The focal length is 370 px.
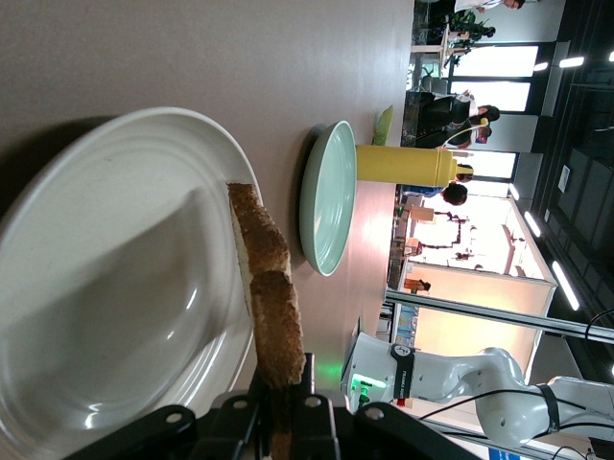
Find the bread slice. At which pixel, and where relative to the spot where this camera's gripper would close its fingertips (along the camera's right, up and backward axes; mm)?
(270, 287), offset (-4, 43, 31)

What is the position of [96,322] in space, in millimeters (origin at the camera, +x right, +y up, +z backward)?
(-96, -40, -166)

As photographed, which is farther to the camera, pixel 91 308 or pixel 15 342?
pixel 91 308

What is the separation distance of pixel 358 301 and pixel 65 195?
85.9cm

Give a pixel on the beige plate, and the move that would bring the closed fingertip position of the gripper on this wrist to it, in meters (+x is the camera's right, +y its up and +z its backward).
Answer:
(106,287), offset (-0.083, 0.037, -0.005)

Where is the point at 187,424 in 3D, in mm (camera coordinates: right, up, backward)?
(-36, -56, -108)

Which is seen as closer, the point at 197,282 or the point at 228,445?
the point at 228,445

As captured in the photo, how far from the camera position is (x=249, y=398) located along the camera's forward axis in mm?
122

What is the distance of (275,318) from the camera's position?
12.9 cm

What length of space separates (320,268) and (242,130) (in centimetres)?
22.2

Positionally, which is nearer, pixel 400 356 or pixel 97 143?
pixel 97 143

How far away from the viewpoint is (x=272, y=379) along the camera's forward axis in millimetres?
126

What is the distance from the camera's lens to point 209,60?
0.24 m

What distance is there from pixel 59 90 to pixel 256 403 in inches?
5.63

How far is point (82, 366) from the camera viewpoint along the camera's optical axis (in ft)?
0.53

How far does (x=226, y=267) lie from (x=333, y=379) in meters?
0.57

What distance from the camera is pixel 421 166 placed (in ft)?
1.99

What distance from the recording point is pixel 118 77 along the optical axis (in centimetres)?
17.4

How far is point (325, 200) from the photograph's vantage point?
52.2cm
